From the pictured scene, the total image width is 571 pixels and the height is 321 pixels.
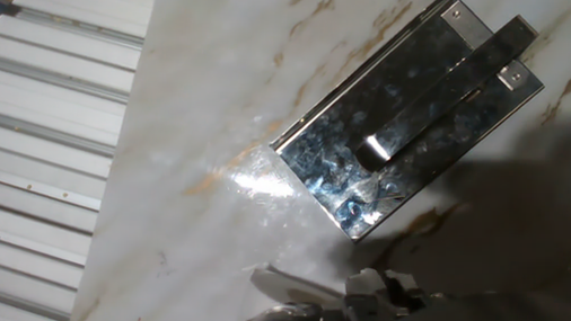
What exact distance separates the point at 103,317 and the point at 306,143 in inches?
8.36

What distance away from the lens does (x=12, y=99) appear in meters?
0.42

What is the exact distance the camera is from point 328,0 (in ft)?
1.32

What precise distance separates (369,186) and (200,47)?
0.17 metres

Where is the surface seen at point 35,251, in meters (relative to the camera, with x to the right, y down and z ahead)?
(-0.202, 0.074, 0.415)

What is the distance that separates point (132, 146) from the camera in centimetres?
41.1

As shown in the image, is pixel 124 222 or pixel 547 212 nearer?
pixel 547 212

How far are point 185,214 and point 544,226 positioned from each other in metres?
0.27

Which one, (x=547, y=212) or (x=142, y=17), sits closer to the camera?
(x=547, y=212)

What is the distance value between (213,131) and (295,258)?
11.9 centimetres

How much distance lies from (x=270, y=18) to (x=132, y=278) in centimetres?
23.3

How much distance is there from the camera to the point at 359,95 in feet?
1.29

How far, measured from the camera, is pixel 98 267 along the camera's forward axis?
1.342 feet

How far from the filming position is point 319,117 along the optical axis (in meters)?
0.40

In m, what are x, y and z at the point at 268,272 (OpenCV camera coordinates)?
(-0.014, 0.087, 0.395)

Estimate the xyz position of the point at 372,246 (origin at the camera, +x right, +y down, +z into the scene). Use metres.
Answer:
(0.067, 0.066, 0.390)

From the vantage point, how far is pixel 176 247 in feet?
1.32

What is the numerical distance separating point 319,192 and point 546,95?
185 mm

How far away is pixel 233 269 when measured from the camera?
0.40 metres

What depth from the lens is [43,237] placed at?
415mm
